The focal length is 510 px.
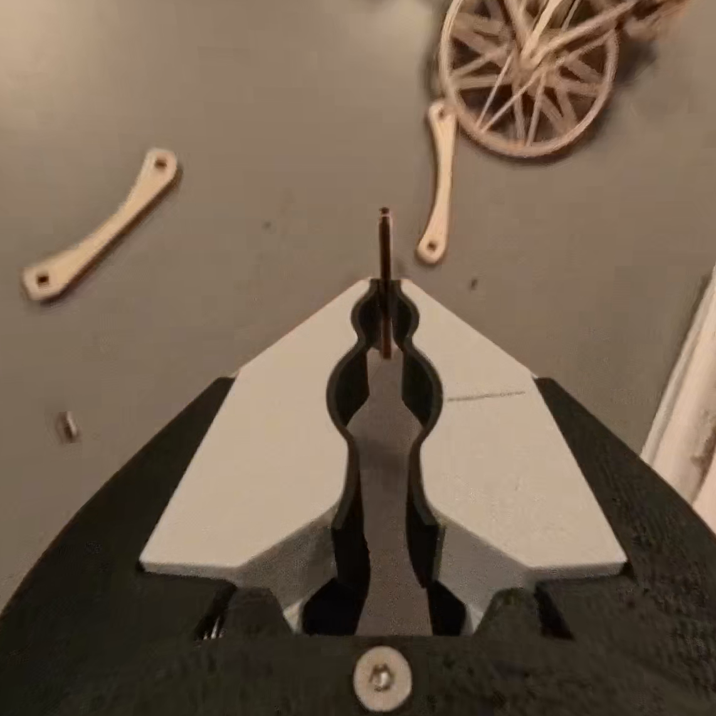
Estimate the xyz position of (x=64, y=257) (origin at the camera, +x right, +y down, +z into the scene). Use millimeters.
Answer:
(-84, -30, 149)

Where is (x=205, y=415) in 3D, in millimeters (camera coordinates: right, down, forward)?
(-26, 9, 90)

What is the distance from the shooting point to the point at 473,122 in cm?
17.5

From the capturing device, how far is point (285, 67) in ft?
0.53

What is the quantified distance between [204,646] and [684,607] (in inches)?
2.16

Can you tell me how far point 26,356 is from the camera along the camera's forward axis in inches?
5.92

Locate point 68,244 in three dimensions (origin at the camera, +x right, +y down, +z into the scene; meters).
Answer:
(-0.085, -0.034, 0.151)

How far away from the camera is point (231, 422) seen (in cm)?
8.9

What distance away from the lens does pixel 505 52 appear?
0.552ft

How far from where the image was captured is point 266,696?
5.2 cm

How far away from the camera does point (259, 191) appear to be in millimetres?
163

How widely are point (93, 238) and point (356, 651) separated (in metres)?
0.14

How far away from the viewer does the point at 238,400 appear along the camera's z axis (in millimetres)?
93

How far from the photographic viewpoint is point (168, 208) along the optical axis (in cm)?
15.7
